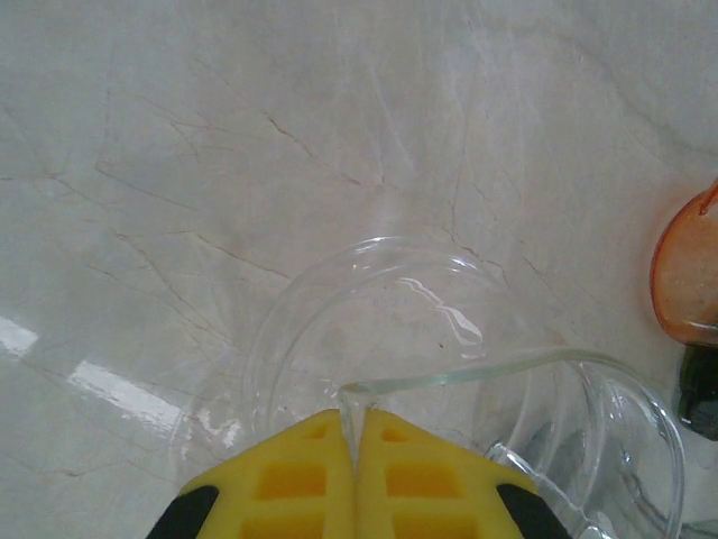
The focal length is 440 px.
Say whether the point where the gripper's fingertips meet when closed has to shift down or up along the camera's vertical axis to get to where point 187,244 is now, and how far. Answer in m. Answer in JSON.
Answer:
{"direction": "up", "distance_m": 0.045}

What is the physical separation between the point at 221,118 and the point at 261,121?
15 millimetres

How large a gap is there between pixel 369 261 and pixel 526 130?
0.342ft

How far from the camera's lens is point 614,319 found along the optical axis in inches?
10.71

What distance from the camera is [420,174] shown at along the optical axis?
20.0 centimetres

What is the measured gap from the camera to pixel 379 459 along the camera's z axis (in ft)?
0.23

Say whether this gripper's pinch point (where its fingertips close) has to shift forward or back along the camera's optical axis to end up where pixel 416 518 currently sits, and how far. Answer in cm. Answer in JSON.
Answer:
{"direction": "back", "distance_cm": 3.5}

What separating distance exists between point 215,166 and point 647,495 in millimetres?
351

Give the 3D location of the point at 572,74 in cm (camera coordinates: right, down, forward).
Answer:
(11.2, -10.0, 22.2)

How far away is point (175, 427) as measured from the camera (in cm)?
18.0

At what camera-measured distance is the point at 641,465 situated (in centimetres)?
29.2

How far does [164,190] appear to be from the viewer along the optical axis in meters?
0.16

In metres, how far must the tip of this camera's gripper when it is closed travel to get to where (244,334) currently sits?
0.10

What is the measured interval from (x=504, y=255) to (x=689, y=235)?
0.466 feet

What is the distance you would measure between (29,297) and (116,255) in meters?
0.03

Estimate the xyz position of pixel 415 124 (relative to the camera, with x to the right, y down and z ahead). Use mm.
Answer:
(28, -65, 195)

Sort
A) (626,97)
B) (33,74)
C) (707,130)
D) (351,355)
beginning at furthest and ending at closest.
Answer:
(707,130) → (626,97) → (351,355) → (33,74)

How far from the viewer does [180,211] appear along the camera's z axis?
0.17 m

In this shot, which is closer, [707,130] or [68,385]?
[68,385]

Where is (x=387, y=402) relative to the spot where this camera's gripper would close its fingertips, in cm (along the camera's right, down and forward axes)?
(1.6, 2.7, 11.7)

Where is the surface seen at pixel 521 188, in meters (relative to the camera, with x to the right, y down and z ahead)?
(0.086, -0.042, 0.224)

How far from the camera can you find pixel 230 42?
160 mm

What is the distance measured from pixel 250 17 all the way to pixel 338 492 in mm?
163

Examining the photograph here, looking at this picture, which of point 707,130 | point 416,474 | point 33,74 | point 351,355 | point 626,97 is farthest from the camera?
point 707,130

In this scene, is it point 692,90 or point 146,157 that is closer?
point 146,157

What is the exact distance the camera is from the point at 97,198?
15.4cm
